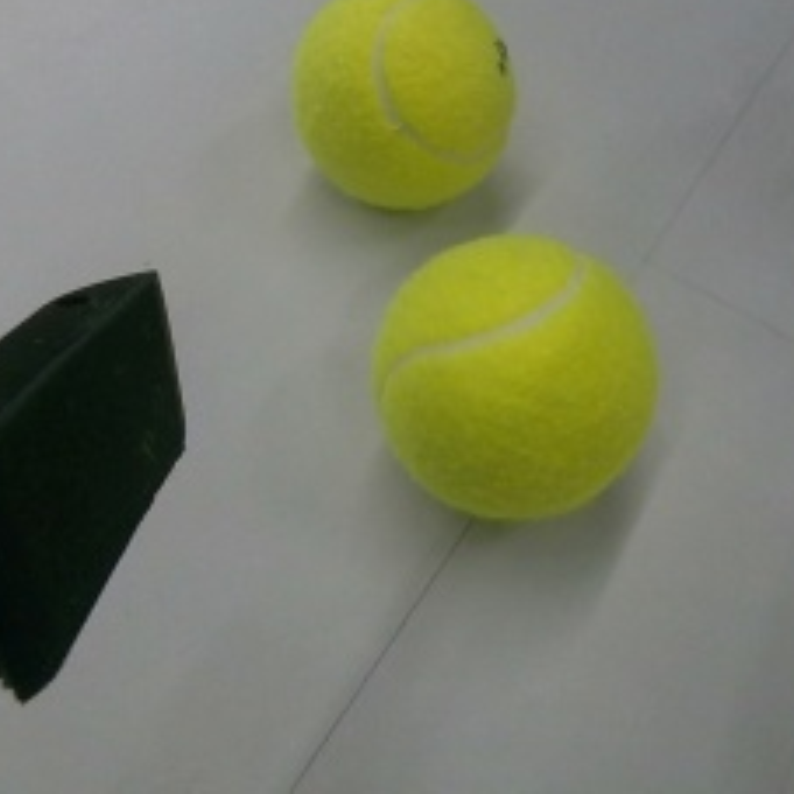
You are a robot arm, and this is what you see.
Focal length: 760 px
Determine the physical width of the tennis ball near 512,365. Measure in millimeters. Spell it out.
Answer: sixty-one millimetres
